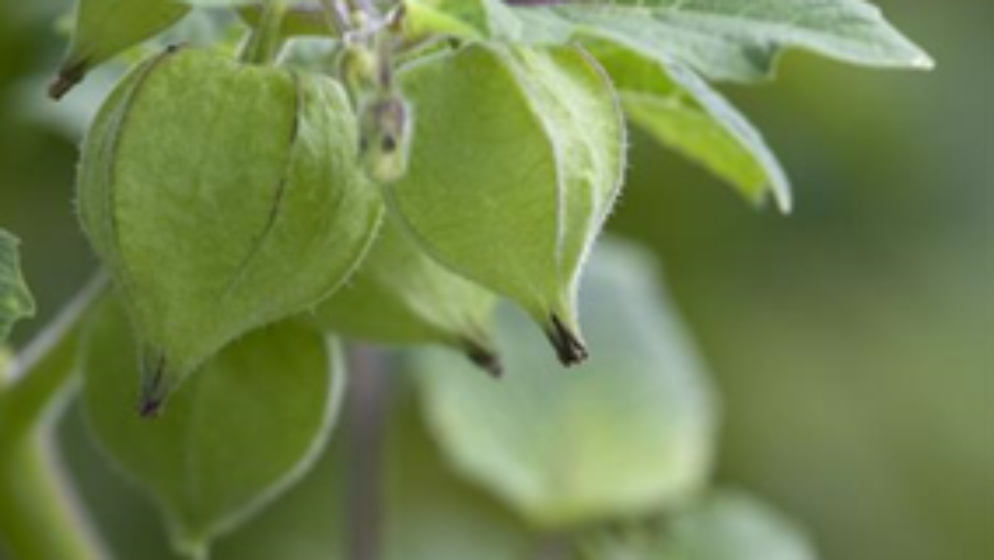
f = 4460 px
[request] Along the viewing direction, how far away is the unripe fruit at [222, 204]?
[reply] 39.9cm, roughly.
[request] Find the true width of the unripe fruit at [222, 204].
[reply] My estimate is 2.7cm.
